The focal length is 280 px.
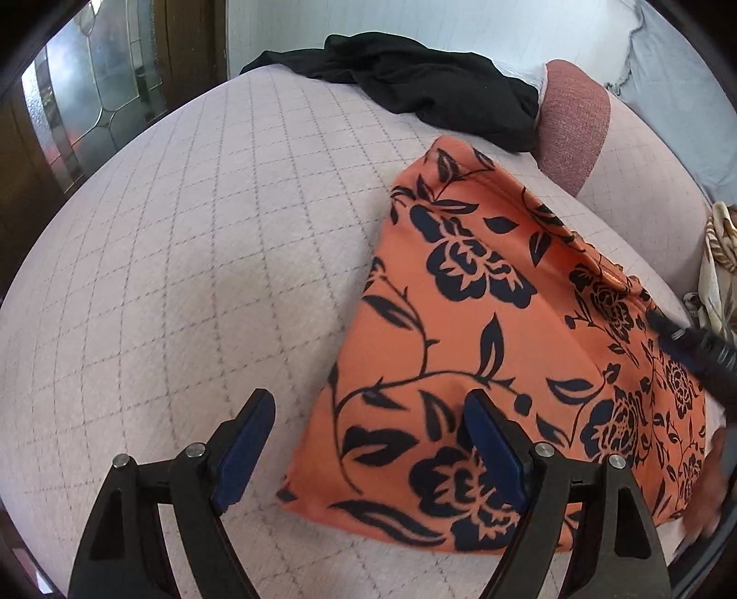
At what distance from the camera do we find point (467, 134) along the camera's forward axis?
255 mm

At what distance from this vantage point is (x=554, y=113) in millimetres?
254

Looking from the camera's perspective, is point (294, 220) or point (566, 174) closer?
point (294, 220)

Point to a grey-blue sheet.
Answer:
[681,83]

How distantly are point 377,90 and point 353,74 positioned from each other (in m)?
0.05

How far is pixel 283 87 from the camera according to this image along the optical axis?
0.24 meters

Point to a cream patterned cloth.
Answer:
(718, 257)

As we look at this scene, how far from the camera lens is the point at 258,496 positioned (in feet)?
0.32

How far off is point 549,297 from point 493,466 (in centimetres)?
12.8

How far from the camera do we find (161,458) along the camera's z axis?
0.09 meters

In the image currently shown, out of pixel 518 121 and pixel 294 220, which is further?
pixel 518 121

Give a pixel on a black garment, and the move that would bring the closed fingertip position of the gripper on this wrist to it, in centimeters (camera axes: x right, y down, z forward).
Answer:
(414,78), offset (4.9, -28.6, 8.7)

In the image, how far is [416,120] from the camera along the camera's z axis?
24.3 centimetres

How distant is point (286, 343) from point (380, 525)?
9.3 centimetres

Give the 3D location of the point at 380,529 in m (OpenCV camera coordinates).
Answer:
(0.005, 0.089, 0.092)

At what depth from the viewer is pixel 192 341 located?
121mm

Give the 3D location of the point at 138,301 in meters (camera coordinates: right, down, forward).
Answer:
(-0.132, -0.008, 0.122)

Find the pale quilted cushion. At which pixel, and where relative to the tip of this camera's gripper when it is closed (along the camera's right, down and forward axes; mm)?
(184, 254), offset (-110, -71, 9)

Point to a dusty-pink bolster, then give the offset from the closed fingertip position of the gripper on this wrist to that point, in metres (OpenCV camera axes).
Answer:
[571,124], offset (0.284, -0.301, 0.114)

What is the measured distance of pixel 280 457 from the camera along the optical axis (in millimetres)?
109

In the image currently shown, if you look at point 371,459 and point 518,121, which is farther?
point 518,121

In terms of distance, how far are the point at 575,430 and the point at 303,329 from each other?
0.16 metres
